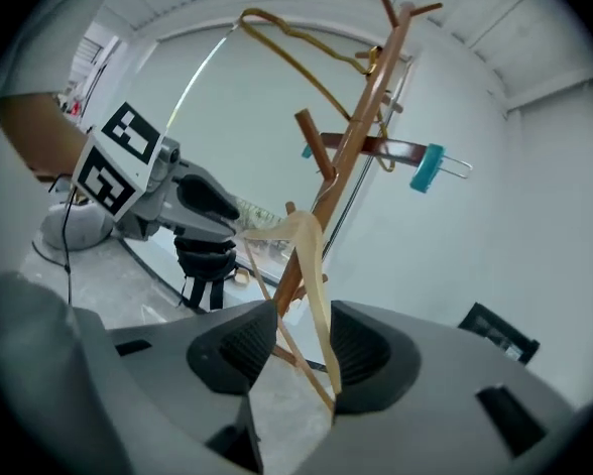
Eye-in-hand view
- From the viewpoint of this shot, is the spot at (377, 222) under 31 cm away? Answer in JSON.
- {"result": false}
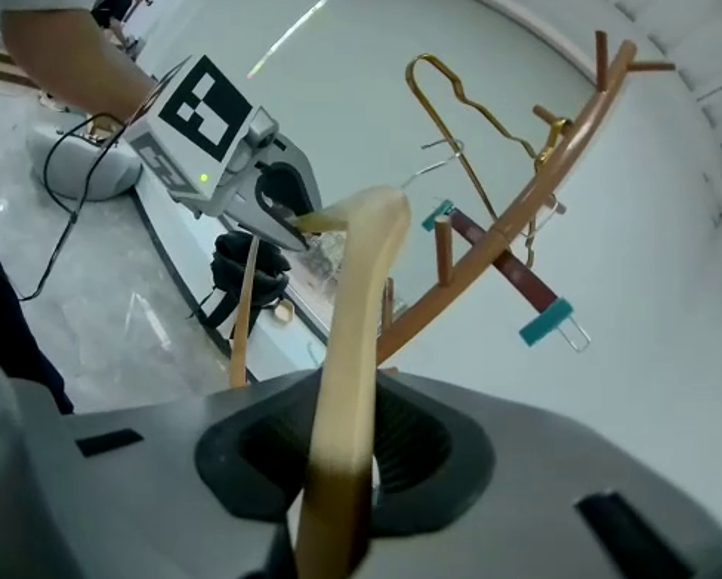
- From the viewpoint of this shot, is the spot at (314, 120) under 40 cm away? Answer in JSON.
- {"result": false}
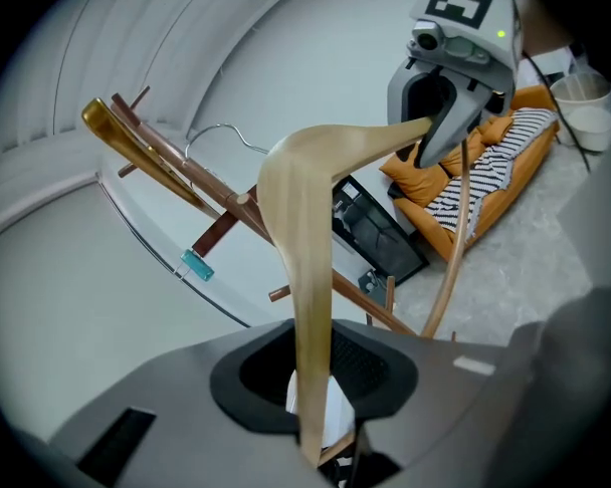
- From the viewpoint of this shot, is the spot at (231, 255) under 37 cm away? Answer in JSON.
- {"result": false}
